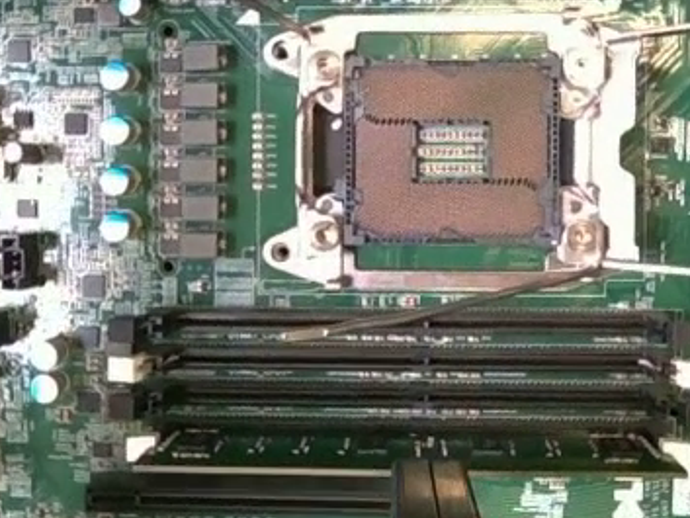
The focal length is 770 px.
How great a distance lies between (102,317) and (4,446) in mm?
48

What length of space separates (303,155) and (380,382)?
0.220 feet

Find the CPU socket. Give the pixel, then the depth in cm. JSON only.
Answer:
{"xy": [448, 147], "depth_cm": 21.1}

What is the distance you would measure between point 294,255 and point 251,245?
0.013m

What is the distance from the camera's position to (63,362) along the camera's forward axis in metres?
0.225

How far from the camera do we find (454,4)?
208mm

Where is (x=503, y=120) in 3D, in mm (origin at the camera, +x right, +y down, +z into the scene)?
(44, -38, 209)

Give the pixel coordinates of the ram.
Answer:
(405, 450)

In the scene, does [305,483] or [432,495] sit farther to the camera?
[305,483]

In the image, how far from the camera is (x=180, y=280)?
0.727ft

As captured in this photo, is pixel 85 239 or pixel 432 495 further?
pixel 85 239

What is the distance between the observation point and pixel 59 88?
0.718 feet

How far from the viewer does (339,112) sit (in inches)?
8.36

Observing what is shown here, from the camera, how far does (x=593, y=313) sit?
21.1 cm

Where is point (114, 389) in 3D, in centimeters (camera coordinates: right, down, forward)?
(-6.3, 3.5, 21.5)

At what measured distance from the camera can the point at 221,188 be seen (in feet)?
0.713

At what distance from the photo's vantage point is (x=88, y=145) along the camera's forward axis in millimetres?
220

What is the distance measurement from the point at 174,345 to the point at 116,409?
0.024 metres
